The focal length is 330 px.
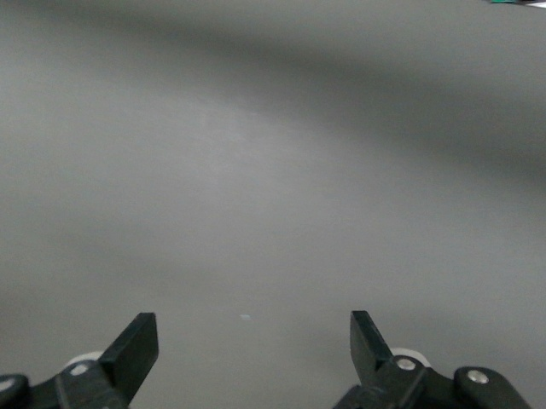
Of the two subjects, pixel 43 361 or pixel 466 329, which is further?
pixel 43 361

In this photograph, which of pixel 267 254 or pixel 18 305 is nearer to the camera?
pixel 267 254

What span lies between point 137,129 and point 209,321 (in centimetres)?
29.7

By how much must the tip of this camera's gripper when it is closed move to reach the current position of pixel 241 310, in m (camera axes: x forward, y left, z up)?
(0.286, 0.036, -0.077)

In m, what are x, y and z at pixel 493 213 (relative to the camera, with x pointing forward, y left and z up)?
(0.400, -0.266, -0.006)

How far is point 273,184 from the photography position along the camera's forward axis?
17.62 inches

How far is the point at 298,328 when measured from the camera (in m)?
0.44

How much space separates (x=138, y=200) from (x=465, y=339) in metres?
0.47

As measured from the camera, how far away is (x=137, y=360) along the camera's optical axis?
0.13 meters

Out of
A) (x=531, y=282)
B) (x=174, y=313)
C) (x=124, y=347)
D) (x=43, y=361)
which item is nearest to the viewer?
(x=124, y=347)

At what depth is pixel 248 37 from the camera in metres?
0.46

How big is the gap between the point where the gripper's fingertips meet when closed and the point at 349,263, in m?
0.28

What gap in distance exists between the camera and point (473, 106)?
1.334 ft

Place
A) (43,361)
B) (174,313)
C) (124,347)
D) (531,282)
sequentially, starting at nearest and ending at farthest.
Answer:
(124,347) → (531,282) → (174,313) → (43,361)

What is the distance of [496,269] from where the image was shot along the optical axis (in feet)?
1.31

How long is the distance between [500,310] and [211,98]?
1.521 ft

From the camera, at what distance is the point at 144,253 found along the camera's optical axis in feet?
1.57

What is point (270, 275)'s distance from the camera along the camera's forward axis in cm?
44.5

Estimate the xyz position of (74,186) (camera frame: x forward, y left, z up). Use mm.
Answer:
(500, 306, 34)

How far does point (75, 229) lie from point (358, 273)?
0.42 metres

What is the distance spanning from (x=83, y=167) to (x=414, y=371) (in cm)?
53.1

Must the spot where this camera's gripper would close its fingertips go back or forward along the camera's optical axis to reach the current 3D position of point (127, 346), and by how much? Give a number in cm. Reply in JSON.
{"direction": "back", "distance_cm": 4.2}

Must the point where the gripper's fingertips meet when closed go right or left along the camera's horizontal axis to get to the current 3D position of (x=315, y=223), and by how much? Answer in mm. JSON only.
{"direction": "right", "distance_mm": 62}

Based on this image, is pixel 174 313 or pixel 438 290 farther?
pixel 174 313

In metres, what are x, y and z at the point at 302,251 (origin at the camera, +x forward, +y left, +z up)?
(0.439, -0.035, -0.058)

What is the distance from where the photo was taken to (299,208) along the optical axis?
0.44 m

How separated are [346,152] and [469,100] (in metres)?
0.16
